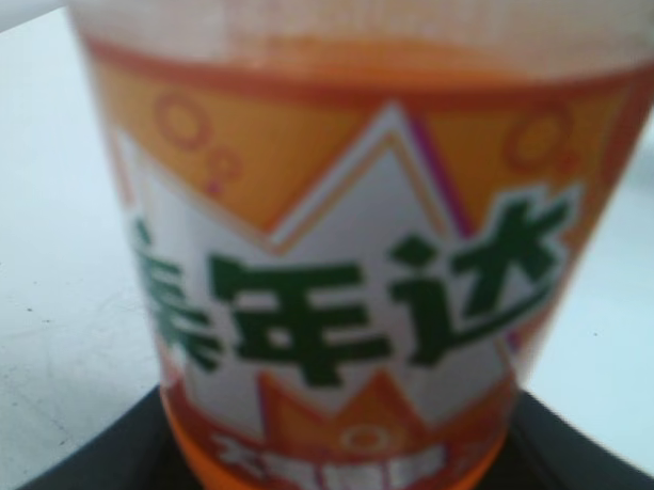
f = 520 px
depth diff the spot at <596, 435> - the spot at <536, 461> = 13.2 cm
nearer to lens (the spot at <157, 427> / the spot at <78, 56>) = the spot at <157, 427>
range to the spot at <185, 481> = 9.1 cm
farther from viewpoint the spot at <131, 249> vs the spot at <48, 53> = the spot at <48, 53>
